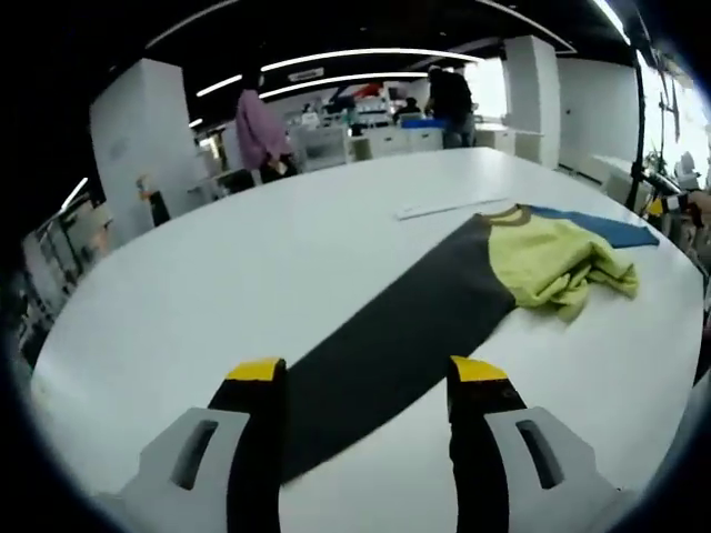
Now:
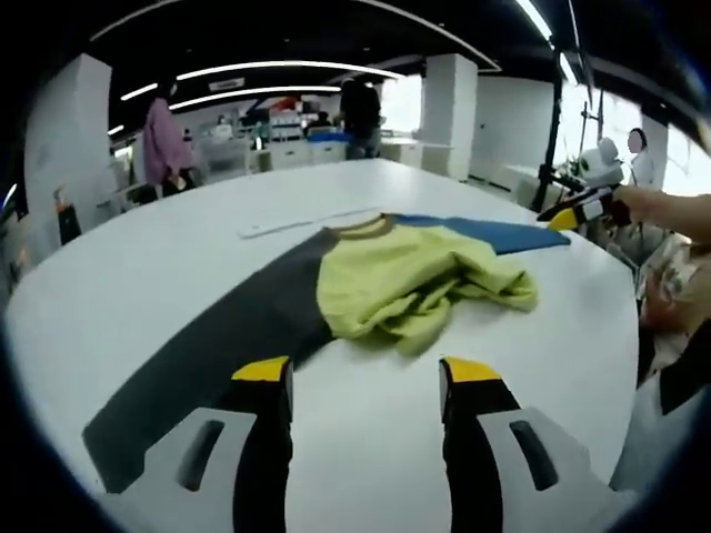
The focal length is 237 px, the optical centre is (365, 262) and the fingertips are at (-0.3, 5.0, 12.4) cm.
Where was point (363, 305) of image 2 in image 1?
[534, 281]
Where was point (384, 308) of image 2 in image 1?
[553, 283]
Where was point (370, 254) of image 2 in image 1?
[523, 240]
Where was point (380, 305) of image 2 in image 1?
[549, 281]
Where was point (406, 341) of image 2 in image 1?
[566, 309]
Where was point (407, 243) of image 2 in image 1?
[546, 232]
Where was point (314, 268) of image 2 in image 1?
[484, 248]
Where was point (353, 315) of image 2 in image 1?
[529, 288]
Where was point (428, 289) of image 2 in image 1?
[574, 271]
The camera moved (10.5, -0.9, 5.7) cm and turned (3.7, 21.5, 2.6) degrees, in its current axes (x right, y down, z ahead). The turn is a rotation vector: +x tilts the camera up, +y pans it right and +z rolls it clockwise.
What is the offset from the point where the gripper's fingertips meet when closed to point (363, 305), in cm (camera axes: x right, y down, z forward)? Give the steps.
Same point in image 1: (534, 281)
Lens distortion: too large to triangulate
Depth ≈ 22.6 cm
Right of the camera = (x - centre x) × depth / focal length = (363 - 365) × 22.6 / 237 = -0.2 cm
Down from the camera = (y - centre y) × depth / focal length = (305 - 262) × 22.6 / 237 = 4.1 cm
Offset = (right, down, depth) - fingertips = (-0.2, 4.1, 22.6) - (-0.3, 5.0, 12.4) = (0.1, -0.9, 10.2) cm
Between the fingers? no
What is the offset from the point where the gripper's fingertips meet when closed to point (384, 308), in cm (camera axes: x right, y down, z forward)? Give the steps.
Same point in image 1: (553, 283)
Lens distortion: too large to triangulate
Depth ≈ 20.3 cm
Right of the camera = (x - centre x) × depth / focal length = (384 - 365) × 20.3 / 237 = 1.6 cm
Down from the camera = (y - centre y) × depth / focal length = (308 - 262) × 20.3 / 237 = 3.9 cm
Offset = (right, down, depth) - fingertips = (1.6, 3.9, 20.3) - (-0.3, 5.0, 12.4) = (1.9, -1.1, 7.9) cm
Between the fingers? no
